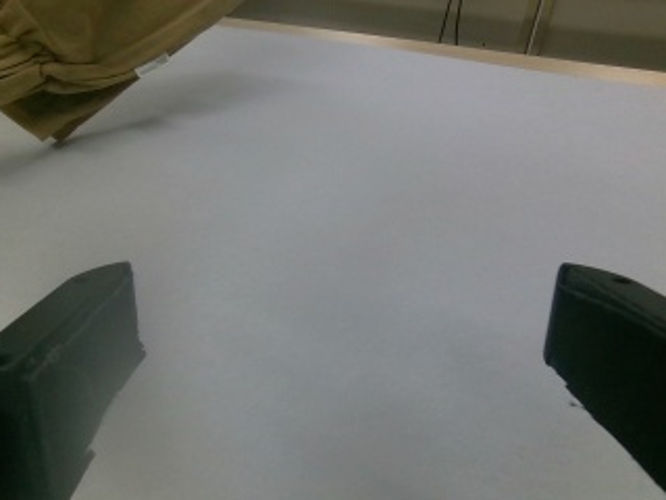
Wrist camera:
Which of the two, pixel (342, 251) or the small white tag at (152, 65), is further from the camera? The small white tag at (152, 65)
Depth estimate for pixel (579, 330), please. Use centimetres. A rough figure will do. 9 centimetres
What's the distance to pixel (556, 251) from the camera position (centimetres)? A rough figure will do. 22 centimetres
